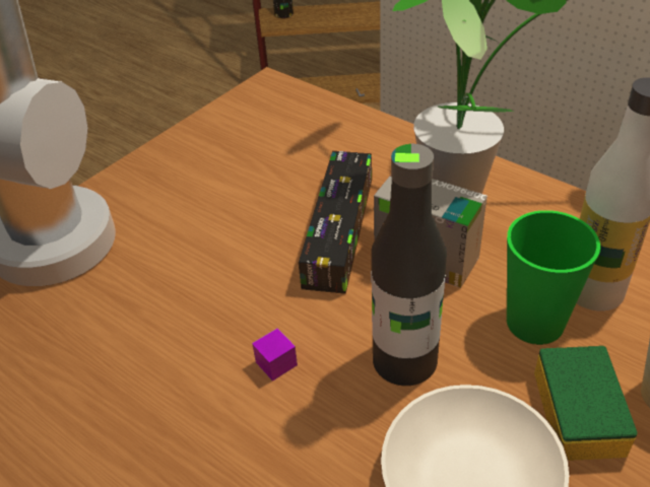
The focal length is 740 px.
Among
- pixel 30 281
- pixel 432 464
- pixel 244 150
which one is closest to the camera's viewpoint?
pixel 432 464

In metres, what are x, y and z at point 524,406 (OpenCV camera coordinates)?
(0.163, 0.133, 0.596)

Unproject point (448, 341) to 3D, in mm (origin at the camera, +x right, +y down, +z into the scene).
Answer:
(116, 92, 688)

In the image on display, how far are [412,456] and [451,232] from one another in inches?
8.42

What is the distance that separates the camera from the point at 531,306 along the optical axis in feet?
2.103

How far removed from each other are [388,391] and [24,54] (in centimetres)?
43.7

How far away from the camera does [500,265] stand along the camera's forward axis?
757 millimetres

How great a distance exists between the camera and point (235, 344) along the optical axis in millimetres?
700

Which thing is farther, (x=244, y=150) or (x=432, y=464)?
(x=244, y=150)

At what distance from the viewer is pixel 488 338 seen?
688 millimetres

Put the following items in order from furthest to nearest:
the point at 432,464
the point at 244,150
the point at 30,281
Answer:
the point at 244,150, the point at 30,281, the point at 432,464

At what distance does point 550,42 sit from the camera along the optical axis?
3.589 feet

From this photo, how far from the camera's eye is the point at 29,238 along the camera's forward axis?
75.8 cm

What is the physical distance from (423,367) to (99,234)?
0.366m

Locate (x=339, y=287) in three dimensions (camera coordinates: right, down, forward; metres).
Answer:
(0.015, 0.044, 0.734)

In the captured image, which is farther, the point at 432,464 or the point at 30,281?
the point at 30,281

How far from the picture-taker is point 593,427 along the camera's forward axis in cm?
57.2

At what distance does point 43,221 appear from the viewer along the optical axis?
0.747m

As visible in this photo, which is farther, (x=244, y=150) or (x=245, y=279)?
(x=244, y=150)

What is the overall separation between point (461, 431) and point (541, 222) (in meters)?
0.200

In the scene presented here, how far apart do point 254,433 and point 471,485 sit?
0.185 m

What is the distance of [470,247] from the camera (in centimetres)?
71.6

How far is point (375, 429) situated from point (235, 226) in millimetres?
301
